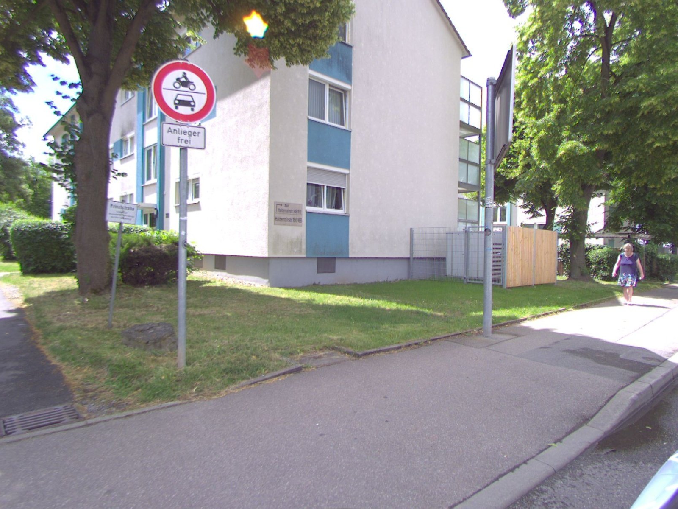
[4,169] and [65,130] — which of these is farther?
[4,169]

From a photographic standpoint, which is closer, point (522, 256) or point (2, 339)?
point (2, 339)

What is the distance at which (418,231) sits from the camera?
52.6 ft

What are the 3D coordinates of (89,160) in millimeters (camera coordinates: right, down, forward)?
(-4732, -1711, 8034)

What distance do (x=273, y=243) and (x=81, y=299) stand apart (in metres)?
4.88

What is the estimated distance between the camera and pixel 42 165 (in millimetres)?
7873

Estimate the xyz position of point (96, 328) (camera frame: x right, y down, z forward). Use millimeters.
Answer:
(-3529, 1039, 6197)

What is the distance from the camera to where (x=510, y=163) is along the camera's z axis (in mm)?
26173

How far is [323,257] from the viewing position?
13.1 meters

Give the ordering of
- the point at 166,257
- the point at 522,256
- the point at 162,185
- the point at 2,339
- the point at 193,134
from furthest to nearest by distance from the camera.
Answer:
1. the point at 162,185
2. the point at 522,256
3. the point at 166,257
4. the point at 2,339
5. the point at 193,134

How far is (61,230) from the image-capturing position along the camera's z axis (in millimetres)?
8042

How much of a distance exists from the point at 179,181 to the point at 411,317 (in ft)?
39.0

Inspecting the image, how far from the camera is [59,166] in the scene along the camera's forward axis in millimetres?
8310

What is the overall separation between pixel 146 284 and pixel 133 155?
1163 centimetres

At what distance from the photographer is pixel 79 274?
819 cm

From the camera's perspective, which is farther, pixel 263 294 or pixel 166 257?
pixel 166 257

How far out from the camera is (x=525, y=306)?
926 cm

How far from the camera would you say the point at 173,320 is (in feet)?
22.6

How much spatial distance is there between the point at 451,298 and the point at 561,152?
8683 mm

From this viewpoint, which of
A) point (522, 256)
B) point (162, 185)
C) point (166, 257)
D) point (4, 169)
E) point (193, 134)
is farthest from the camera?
point (4, 169)

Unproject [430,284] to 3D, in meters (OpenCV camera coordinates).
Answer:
(2.78, 0.86, 12.67)

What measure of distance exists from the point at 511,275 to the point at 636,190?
2098 centimetres

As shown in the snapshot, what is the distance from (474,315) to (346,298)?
300cm
